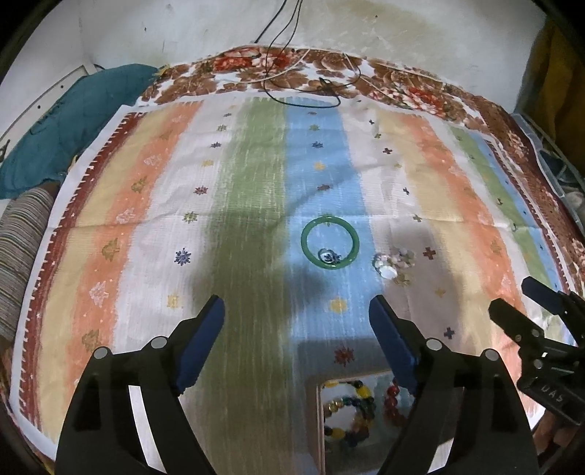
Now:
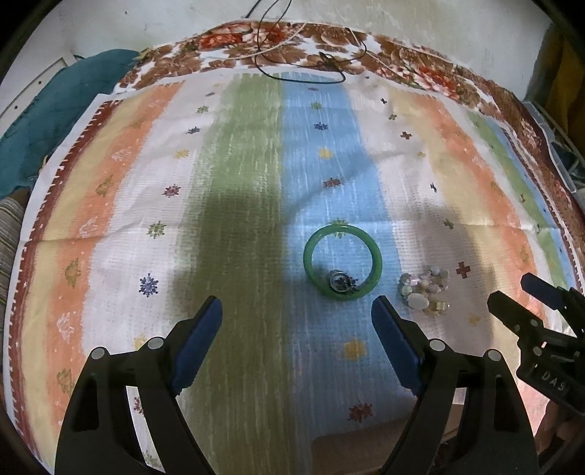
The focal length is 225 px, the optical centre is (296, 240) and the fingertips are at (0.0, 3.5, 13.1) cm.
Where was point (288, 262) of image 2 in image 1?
[289, 242]
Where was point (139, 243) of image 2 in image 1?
[175, 226]
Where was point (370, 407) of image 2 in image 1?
[352, 352]
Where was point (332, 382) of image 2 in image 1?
[321, 329]
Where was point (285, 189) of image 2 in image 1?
[288, 191]
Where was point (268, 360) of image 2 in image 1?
[273, 308]
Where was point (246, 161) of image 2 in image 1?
[258, 171]
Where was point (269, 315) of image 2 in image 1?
[275, 278]
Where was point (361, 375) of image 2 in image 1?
[344, 325]
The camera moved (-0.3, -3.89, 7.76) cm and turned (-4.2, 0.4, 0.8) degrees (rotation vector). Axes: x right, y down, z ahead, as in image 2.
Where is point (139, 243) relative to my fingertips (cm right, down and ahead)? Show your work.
Same point in image 1: (175, 226)
Lens distortion: too large to triangulate
Depth ~ 19.3 cm
Right of the camera ~ -16.4 cm
Down from the camera ~ 0.3 cm
Offset = (right, down, depth) - fingertips = (-16.4, 0.3, 19.3) - (0.0, 3.5, 13.1) = (-16.4, -3.2, 6.2) cm
Would the fingertips close on that exact spot? no
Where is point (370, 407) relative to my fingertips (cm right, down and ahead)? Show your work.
Same point in image 1: (352, 352)
Lens distortion: too large to triangulate
Depth ~ 14.4 cm
Right of the camera ~ 6.3 cm
Down from the camera ~ 14.1 cm
Offset = (right, down, depth) - fingertips = (6.3, 14.1, 14.4) - (0.0, 3.5, 13.1) = (6.3, 10.6, 1.3) cm
Would the fingertips close on that exact spot? no
